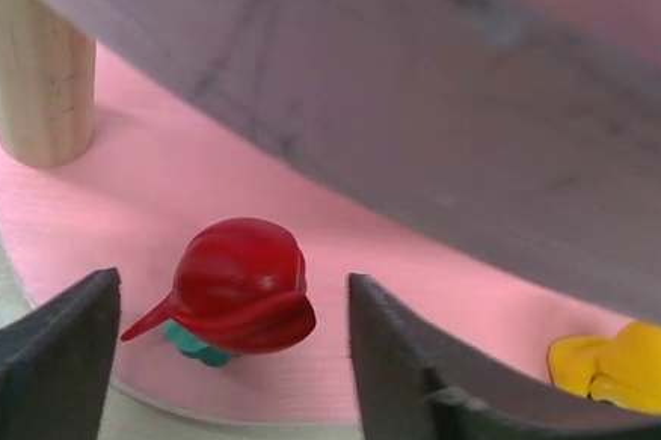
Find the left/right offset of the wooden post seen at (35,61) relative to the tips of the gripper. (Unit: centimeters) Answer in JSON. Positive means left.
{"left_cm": 4.3}
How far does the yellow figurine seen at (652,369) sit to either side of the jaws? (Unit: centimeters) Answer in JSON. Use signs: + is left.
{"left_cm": -11.7}
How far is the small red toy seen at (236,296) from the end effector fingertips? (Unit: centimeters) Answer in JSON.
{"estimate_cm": 1.6}
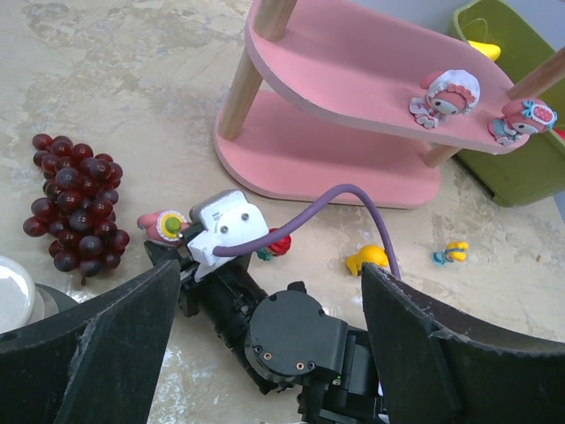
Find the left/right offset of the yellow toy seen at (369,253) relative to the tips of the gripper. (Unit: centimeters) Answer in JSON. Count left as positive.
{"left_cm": -11.4}
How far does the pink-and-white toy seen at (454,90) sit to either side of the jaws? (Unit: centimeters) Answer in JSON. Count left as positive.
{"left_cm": -16.3}
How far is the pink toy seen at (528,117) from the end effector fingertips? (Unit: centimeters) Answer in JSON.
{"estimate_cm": 36.1}
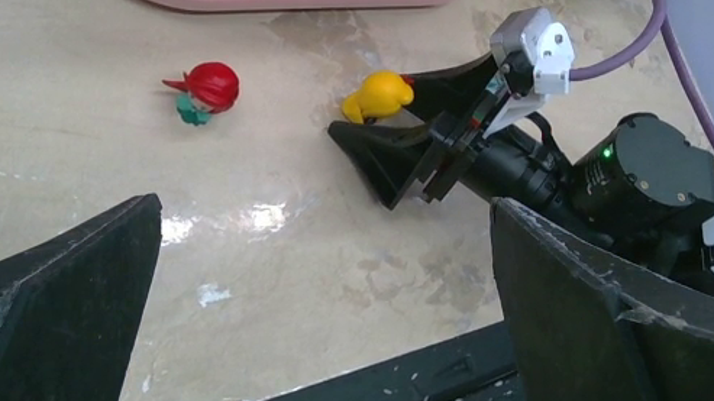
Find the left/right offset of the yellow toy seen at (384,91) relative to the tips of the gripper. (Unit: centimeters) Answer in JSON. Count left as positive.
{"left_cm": -3.3}
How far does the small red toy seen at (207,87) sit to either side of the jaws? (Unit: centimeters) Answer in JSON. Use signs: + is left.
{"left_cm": 8.3}
